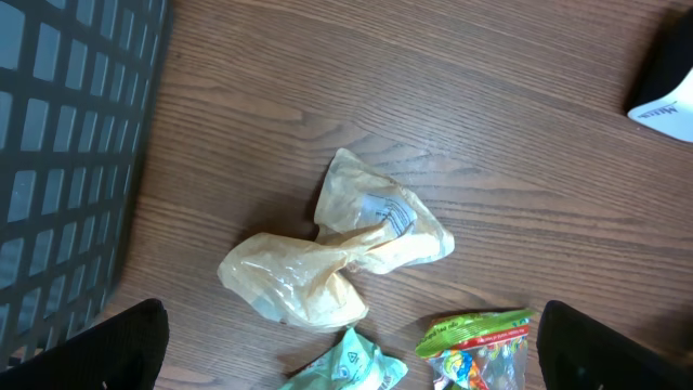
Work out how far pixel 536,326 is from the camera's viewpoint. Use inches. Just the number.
14.8

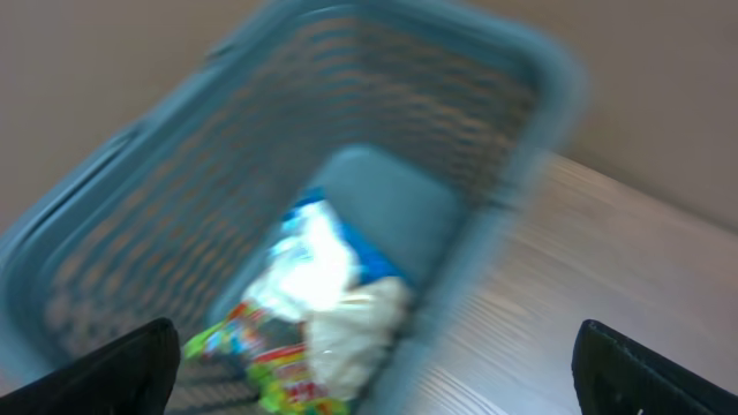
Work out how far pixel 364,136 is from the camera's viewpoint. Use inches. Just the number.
22.3

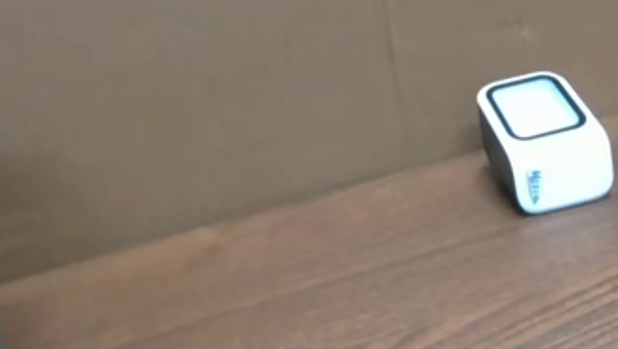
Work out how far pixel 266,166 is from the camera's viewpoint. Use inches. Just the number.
26.2

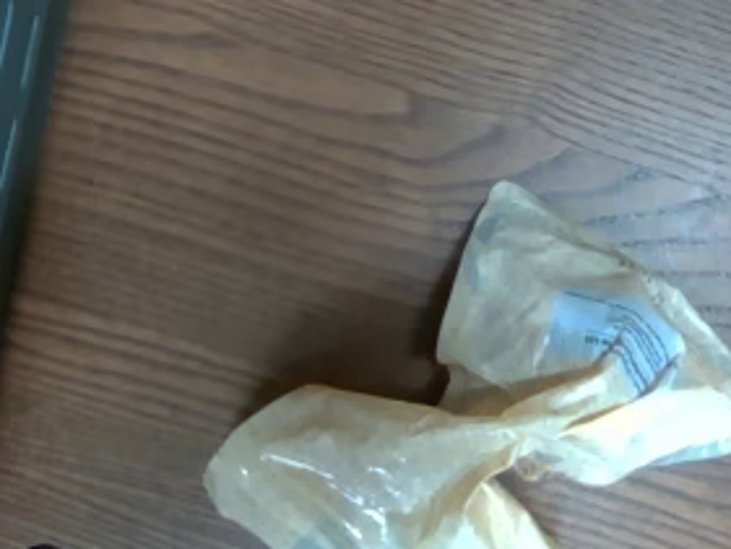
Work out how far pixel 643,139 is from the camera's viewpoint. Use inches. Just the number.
13.2

